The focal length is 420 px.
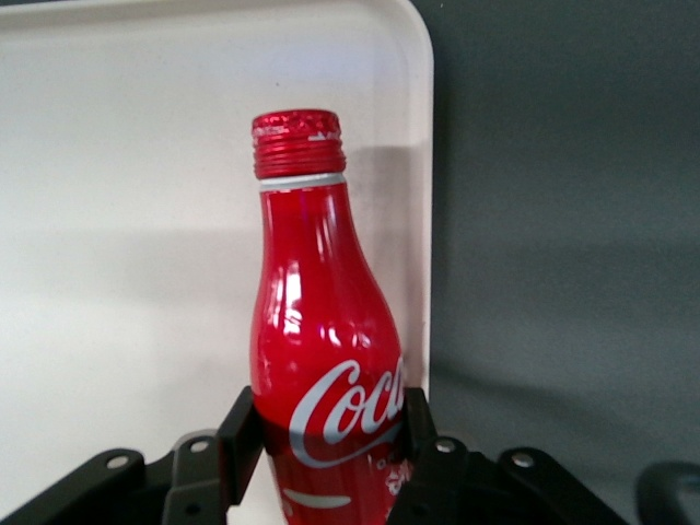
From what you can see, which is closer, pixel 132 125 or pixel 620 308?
pixel 620 308

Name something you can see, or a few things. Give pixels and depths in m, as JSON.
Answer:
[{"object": "coke bottle", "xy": [324, 339], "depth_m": 0.111}]

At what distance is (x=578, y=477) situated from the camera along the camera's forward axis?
18.5cm

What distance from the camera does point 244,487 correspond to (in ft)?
0.40

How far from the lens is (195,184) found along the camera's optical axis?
7.77 inches

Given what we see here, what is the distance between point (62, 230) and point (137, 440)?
0.375 ft

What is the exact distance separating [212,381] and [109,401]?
0.06 metres

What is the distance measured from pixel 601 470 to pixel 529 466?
4.69 inches

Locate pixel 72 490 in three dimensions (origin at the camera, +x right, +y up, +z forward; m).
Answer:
(-0.061, -0.049, 0.090)

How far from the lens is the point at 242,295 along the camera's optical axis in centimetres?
19.9

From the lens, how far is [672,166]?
166 mm

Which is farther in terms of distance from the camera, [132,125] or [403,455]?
[132,125]

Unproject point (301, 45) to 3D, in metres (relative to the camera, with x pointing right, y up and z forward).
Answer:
(-0.023, 0.095, 0.183)

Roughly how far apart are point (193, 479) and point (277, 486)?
0.05 m

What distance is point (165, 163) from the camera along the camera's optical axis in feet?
0.65

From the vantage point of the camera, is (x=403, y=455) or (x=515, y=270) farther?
(x=515, y=270)

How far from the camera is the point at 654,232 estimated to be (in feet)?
0.56

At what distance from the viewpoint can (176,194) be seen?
0.20 m
